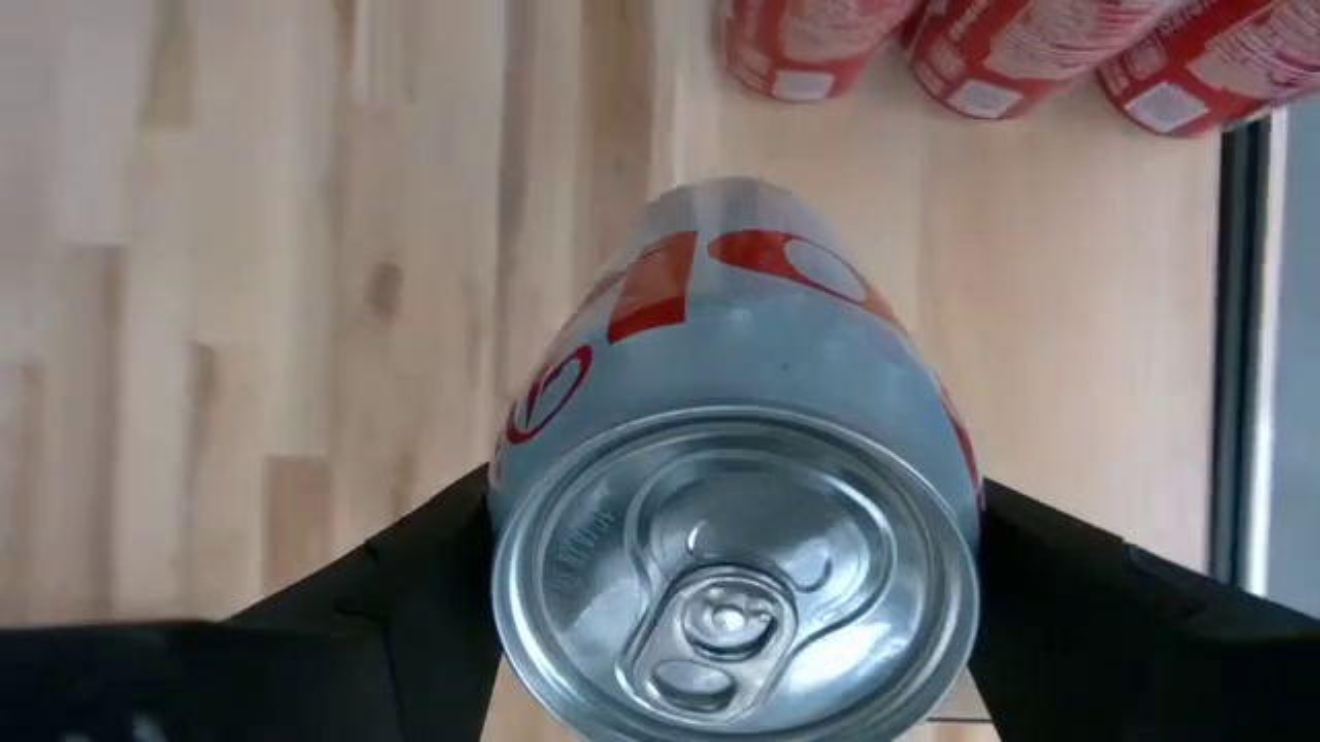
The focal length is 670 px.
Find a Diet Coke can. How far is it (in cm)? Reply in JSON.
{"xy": [735, 514], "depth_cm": 7.5}
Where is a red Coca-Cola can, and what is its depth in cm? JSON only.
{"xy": [799, 42], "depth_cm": 18.8}
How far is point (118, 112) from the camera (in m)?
0.388
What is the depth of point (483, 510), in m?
0.084
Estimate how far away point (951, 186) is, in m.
0.236
